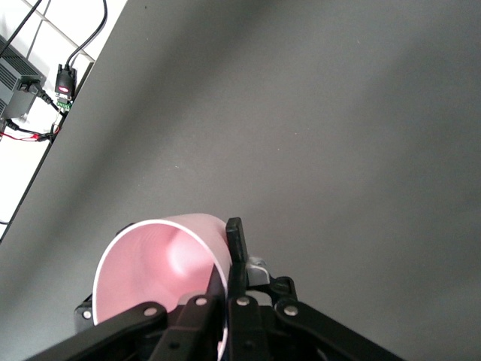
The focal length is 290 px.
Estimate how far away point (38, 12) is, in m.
0.550
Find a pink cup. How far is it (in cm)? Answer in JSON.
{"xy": [161, 261], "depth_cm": 20.8}
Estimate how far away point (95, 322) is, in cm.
14.4
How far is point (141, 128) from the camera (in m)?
0.578
